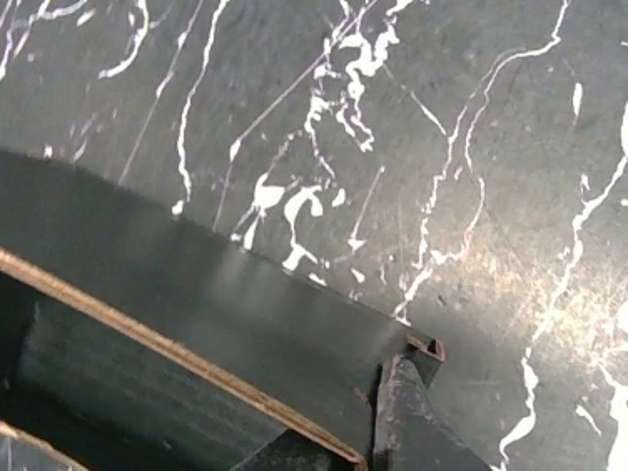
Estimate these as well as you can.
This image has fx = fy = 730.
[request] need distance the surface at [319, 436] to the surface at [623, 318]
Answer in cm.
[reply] A string stretched from the surface at [319, 436] to the surface at [623, 318] would measure 16.1 centimetres.
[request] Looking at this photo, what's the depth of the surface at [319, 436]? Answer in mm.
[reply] Measured from the camera, the surface at [319, 436] is 99 millimetres away.
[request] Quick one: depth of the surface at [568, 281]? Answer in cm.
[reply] In camera coordinates, the surface at [568, 281] has a depth of 22.9 centimetres.
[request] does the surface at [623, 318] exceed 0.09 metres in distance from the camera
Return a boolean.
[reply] True
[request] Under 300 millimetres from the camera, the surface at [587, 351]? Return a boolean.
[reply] True
